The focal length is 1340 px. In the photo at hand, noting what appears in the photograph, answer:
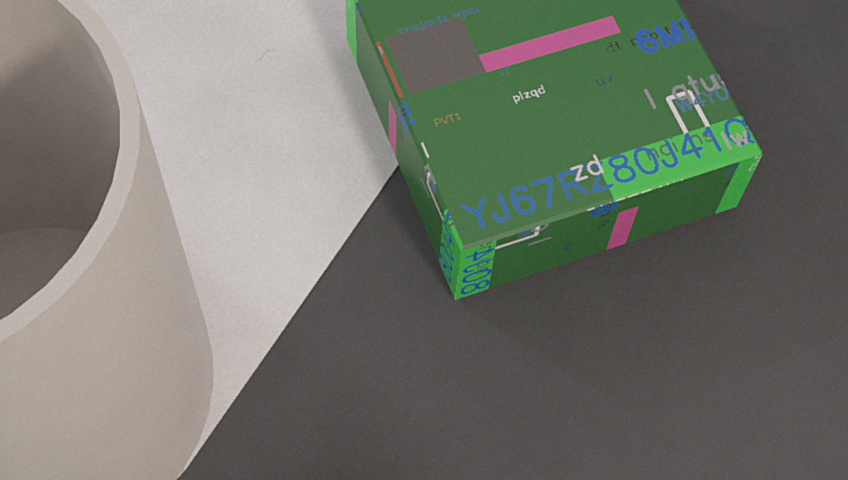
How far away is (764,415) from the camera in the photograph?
0.30 meters

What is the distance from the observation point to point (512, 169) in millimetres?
297

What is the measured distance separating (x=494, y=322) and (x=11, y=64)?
0.12 meters

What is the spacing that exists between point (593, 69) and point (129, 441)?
0.13 meters

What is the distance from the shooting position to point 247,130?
0.33 m

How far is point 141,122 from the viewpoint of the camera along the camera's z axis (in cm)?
21.3

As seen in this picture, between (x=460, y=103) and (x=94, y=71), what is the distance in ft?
0.32

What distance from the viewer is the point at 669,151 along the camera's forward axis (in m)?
0.30

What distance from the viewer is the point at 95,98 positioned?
24.5cm

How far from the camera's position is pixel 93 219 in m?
0.30

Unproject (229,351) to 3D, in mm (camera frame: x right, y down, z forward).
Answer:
(-44, 25, 304)

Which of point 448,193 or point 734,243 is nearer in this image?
point 448,193

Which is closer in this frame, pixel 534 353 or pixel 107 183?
pixel 107 183

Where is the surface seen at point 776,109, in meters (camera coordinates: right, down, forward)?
(0.089, -0.033, 0.338)

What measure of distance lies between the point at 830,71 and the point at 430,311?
0.12m

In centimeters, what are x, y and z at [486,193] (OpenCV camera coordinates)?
(1.4, -1.0, 29.4)

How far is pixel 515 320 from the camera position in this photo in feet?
1.02

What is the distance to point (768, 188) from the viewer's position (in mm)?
328

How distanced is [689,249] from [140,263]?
0.15 meters

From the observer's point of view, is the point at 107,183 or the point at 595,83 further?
the point at 595,83

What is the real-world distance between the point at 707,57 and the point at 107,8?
15.2 centimetres
